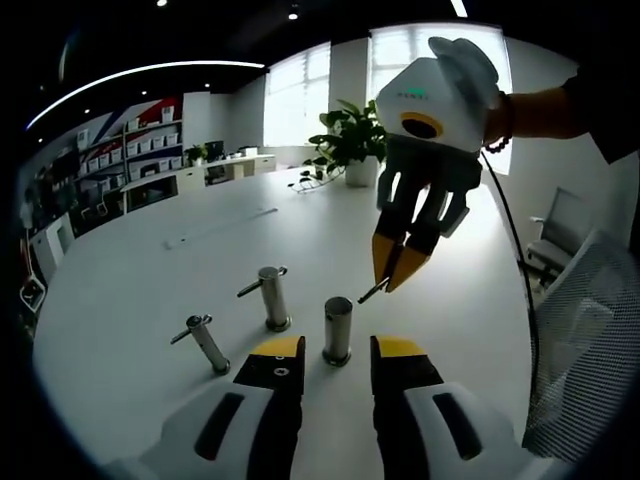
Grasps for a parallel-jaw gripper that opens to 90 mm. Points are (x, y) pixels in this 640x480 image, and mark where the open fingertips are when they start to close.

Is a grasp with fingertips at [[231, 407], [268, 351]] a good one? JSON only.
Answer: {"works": false, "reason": "misses"}

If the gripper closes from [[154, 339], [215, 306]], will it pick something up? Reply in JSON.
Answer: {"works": false, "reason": "misses"}

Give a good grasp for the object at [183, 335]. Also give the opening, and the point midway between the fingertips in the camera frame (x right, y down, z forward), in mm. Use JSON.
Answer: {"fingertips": [[183, 372], [221, 328]], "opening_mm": 54, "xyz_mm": [-101, 83, 127]}

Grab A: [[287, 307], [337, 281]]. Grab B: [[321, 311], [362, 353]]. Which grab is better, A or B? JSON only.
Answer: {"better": "B", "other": "misses"}

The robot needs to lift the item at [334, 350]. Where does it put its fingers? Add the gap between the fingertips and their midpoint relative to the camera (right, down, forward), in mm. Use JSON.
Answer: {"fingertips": [[300, 345], [370, 320]], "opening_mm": 61, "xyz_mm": [4, 70, 154]}

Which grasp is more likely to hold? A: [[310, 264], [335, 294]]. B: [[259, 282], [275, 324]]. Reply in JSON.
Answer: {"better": "B", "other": "misses"}

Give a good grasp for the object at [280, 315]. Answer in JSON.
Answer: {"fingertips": [[235, 323], [292, 283]]}

